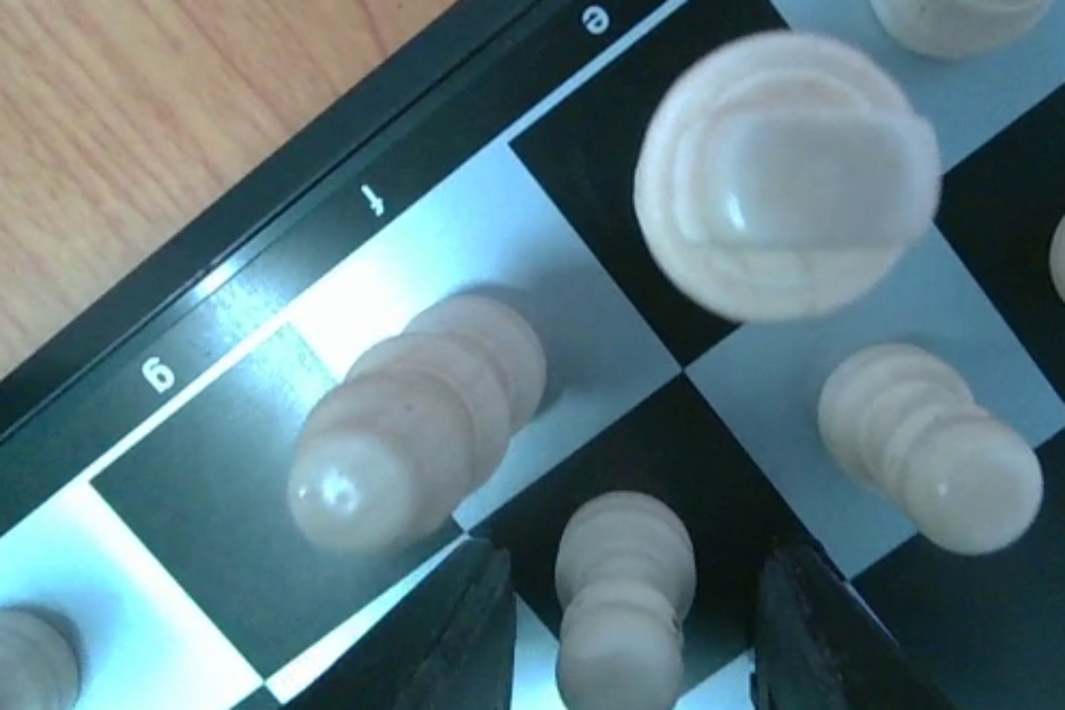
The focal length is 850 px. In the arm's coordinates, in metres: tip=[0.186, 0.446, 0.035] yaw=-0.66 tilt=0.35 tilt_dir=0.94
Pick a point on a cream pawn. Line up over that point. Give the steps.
Cream pawn: at (625, 614)
Where the gripper would land: (643, 592)
Gap right in the image ≈ -0.001 m
Gap up in the image ≈ 0.008 m (as if seen from straight overhead; perspective puts the point's pixel below the landing spot)
Image right, in the arm's axes = (cos(yaw), sin(yaw)) = (cos(-0.66), sin(-0.66)) = (0.790, -0.613)
Image up, in the arm's axes = (-sin(yaw), cos(yaw)) = (0.613, 0.790)
Move = gap right * image right + gap up * image up = -0.001 * (0.790, -0.613) + 0.008 * (0.613, 0.790) = (0.004, 0.007) m
Goal = tip + move = (0.186, 0.446) + (0.004, 0.007) = (0.190, 0.453) m
Length of the move = sqrt(0.004^2 + 0.007^2) = 0.008 m
Lined up already (within 0.02 m)? 0.008 < 0.02, so yes
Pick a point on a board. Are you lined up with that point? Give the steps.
Board: at (179, 506)
Where the gripper would land: (643, 592)
Gap right in the image ≈ -0.055 m
Gap up in the image ≈ 0.008 m
Image right, in the arm's axes = (cos(yaw), sin(yaw)) = (cos(-0.66), sin(-0.66)) = (0.790, -0.613)
Image up, in the arm's axes = (-sin(yaw), cos(yaw)) = (0.613, 0.790)
Move = gap right * image right + gap up * image up = -0.055 * (0.790, -0.613) + 0.008 * (0.613, 0.790) = (-0.039, 0.040) m
Goal = tip + move = (0.186, 0.446) + (-0.039, 0.040) = (0.147, 0.486) m
Length of the move = sqrt((-0.039)^2 + 0.040^2) = 0.056 m
Lined up (within 0.02 m)? 0.056 >= 0.02, so no
